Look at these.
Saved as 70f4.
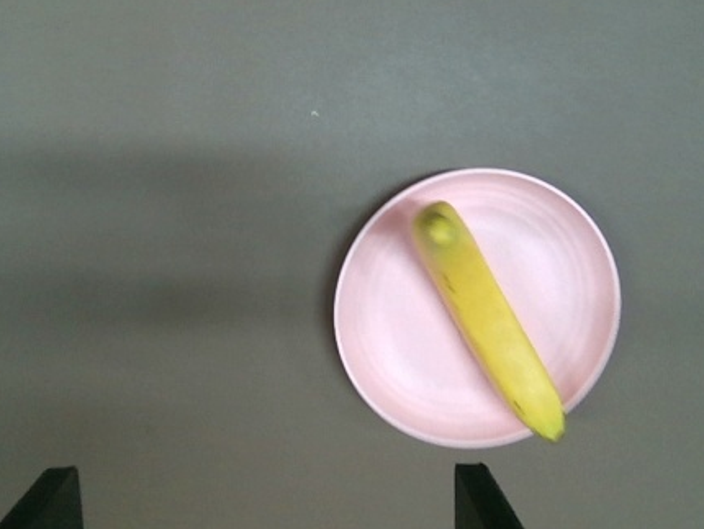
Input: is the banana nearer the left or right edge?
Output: right
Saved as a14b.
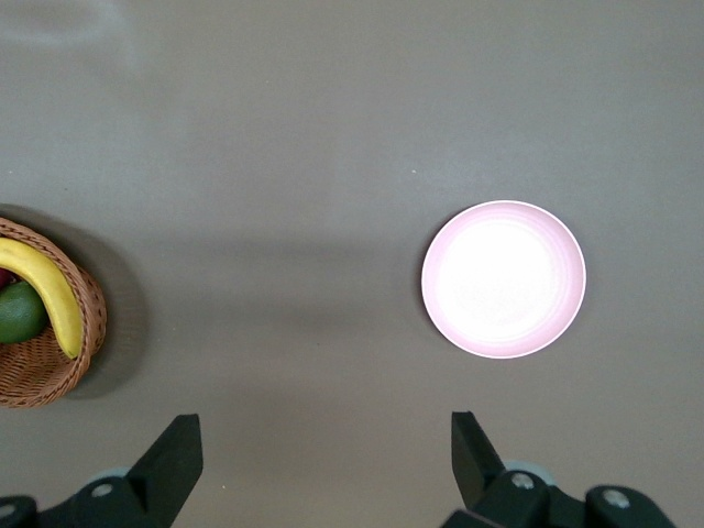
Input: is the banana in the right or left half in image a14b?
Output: left
